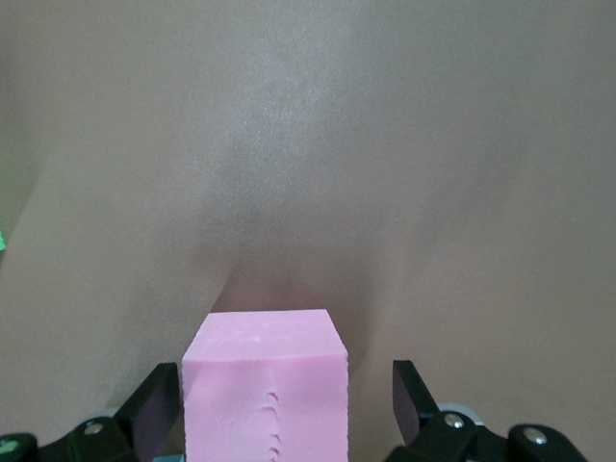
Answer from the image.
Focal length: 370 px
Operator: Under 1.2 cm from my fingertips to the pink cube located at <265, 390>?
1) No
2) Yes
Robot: 1) No
